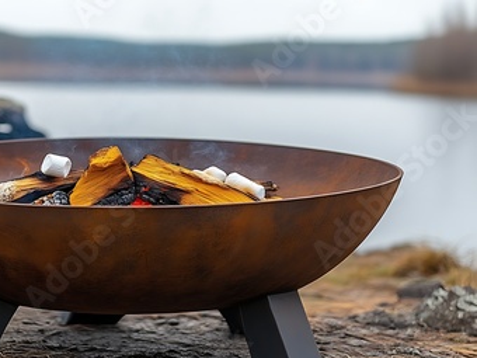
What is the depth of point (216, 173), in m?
2.828
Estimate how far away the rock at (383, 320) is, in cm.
349.8
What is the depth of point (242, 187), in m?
2.748
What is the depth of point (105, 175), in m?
2.666
